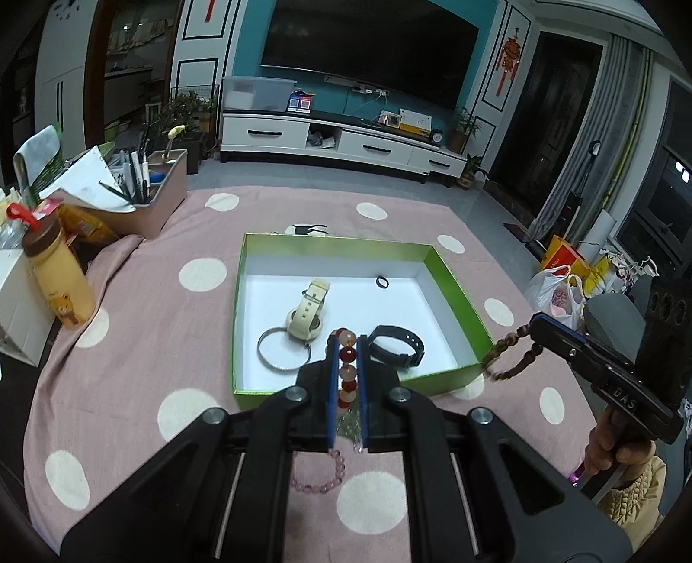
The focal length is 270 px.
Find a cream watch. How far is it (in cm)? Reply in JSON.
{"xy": [308, 312], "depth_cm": 26.8}
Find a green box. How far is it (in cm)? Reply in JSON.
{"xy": [454, 289], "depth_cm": 34.0}
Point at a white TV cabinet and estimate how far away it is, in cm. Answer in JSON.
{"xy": [341, 144], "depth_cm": 176.9}
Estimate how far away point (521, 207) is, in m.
2.250
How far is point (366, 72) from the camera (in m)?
1.606
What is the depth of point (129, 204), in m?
0.308
